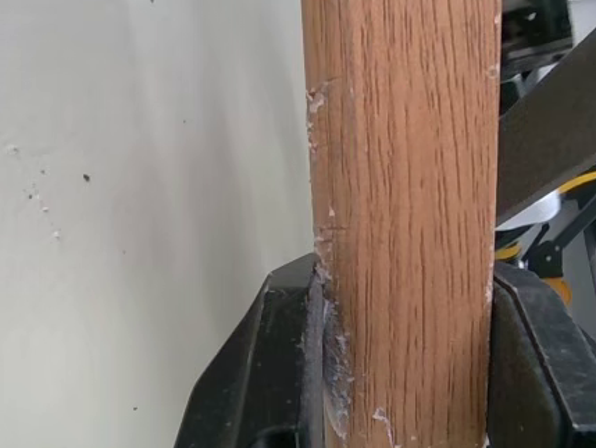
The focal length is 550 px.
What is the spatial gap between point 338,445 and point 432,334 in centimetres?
2.6

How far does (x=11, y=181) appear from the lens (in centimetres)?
15.9

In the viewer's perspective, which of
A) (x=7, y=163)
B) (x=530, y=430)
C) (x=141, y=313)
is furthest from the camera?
(x=141, y=313)

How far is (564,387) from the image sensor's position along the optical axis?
0.195ft

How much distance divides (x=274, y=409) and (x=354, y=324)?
0.023 metres

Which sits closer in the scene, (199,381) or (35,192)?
(199,381)

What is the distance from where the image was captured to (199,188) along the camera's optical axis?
257 mm

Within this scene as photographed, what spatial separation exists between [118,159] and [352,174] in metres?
0.147

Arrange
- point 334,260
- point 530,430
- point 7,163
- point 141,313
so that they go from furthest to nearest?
point 141,313 > point 7,163 > point 334,260 > point 530,430

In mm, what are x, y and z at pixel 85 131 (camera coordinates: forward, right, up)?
(190, -70, 31)

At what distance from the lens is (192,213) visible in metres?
0.248

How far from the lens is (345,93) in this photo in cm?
7.8

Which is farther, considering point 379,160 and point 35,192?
point 35,192

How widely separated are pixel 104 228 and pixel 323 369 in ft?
0.423

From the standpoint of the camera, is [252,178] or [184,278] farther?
[252,178]

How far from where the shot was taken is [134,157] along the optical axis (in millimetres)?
214

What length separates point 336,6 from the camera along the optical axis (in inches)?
3.01

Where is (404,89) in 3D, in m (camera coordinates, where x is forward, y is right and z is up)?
(0.076, 0.015, 0.019)

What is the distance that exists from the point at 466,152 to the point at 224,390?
46 millimetres

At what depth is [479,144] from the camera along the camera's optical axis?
7.7 centimetres

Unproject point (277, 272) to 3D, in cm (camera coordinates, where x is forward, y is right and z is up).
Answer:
(9.1, -0.3, -0.8)

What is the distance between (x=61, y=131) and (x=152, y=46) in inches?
2.77

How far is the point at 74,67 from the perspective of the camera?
0.188 metres
